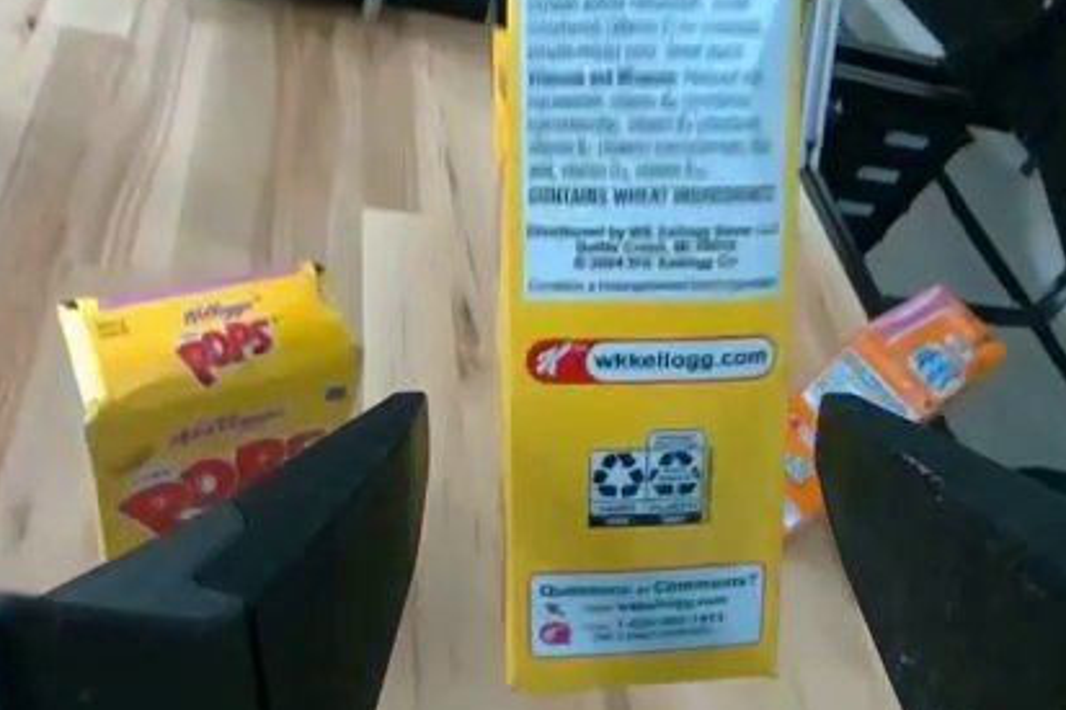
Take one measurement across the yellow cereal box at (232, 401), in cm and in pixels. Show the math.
Actual size ≈ 7.1 cm
Opposite edges: (86, 430), (357, 377)
Size in the image = √((357 − 86)² + (430 − 377)²) = 276 px
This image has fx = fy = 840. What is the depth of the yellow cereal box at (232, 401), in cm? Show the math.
Depth = focal length × actual size ÷ size in the image = 840 × 7.1 ÷ 276 = 21.6 cm
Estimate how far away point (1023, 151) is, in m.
2.775
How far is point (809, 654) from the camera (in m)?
0.364
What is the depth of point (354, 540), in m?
0.078
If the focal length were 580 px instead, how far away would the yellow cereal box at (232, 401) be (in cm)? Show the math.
Depth = focal length × actual size ÷ size in the image = 580 × 7.1 ÷ 276 = 14.9 cm
